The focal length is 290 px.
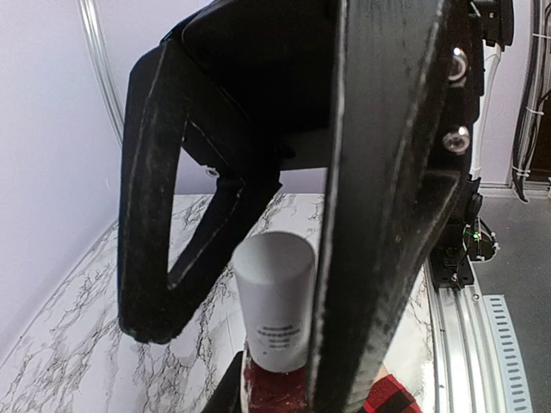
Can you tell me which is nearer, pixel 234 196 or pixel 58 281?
pixel 234 196

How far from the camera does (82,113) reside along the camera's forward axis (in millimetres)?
583

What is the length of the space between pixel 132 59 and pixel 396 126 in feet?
2.567

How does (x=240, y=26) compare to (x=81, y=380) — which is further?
(x=81, y=380)

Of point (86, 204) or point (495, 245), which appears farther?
point (86, 204)

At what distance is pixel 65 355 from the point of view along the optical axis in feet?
1.171

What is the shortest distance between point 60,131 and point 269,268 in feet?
2.385

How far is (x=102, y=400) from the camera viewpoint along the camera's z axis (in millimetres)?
296

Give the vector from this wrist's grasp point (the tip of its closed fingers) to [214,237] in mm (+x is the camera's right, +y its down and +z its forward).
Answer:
(-21, -45, -7)

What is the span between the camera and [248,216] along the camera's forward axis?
0.100 meters

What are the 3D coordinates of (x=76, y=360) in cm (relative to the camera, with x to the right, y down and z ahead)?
(-33.3, 24.2, 35.0)

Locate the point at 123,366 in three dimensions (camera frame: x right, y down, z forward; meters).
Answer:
(-0.231, 0.228, 0.344)

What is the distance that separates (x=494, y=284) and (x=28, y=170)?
2.947 feet

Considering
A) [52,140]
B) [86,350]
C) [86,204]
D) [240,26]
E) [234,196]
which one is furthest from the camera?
[86,204]

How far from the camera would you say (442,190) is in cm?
6.1

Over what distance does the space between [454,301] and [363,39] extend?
1.415 ft

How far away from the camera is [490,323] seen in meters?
0.313

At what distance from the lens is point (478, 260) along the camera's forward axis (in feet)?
1.338

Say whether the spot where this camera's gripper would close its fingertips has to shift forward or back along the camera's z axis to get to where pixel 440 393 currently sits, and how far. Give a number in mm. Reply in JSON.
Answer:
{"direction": "forward", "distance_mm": 165}

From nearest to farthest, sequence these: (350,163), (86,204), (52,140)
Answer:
(350,163) → (52,140) → (86,204)

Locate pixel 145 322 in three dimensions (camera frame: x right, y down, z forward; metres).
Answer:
(-0.032, 0.026, 0.061)

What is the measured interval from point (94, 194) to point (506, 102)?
100.0 centimetres

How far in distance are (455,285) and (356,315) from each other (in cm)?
43.5

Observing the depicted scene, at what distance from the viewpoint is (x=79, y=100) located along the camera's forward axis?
57.0cm

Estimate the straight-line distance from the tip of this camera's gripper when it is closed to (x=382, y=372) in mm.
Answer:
238

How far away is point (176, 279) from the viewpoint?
7.3cm

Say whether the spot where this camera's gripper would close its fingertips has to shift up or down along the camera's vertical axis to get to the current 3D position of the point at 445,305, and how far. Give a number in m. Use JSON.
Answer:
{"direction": "down", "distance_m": 0.081}
